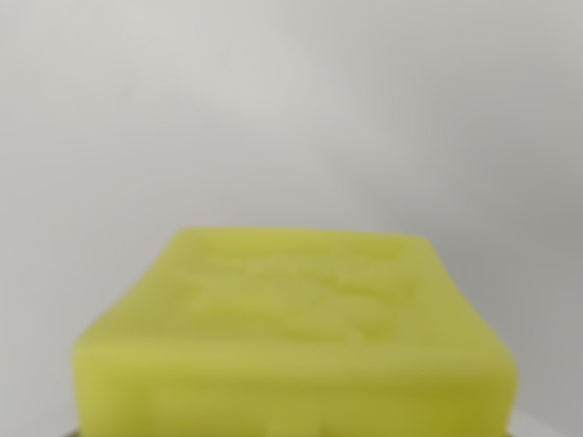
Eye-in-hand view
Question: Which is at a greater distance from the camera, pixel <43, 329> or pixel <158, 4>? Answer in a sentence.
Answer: Of the pair pixel <43, 329> and pixel <158, 4>, the one farther out is pixel <43, 329>.

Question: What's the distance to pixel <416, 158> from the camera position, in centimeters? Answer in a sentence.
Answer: The camera sees pixel <416, 158> at a depth of 25.0 cm.

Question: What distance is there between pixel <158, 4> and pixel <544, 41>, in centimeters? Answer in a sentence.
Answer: The straight-line distance between pixel <158, 4> and pixel <544, 41> is 17.2 cm.

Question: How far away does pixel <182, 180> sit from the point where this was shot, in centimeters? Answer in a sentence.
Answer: From where the picture was taken, pixel <182, 180> is about 25.6 cm away.

